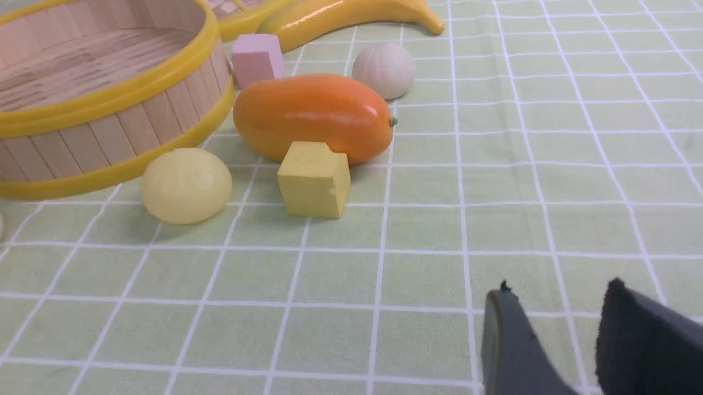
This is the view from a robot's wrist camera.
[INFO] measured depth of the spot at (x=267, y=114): 0.328 meters
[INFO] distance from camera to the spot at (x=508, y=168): 0.338 meters
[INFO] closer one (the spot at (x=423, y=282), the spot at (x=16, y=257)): the spot at (x=423, y=282)
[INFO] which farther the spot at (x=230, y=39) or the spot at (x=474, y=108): the spot at (x=230, y=39)
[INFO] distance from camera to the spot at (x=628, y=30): 0.462 meters
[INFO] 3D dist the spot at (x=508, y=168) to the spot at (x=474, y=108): 0.077 meters
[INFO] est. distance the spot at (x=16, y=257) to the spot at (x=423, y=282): 0.260 meters
